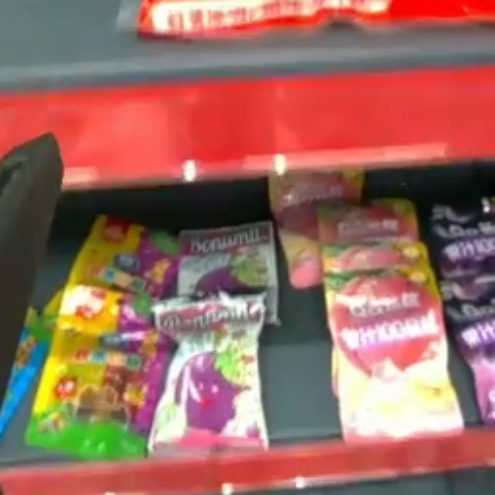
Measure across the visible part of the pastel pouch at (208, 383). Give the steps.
Actual span: about 14.1 cm
Endpoints: (208, 299), (208, 453)
Span in pixels = 453 - 299 = 154 px
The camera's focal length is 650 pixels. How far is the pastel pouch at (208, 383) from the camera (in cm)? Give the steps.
Distance from the camera = focal length * actual span / span in pixels = 650 * 14.1 / 154 = 59.5 cm
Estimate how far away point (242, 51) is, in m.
0.282
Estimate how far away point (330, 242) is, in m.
0.701
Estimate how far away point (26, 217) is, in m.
0.107
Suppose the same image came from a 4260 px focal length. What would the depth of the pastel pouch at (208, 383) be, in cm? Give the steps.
Distance from the camera = focal length * actual span / span in pixels = 4260 * 14.1 / 154 = 390.0 cm
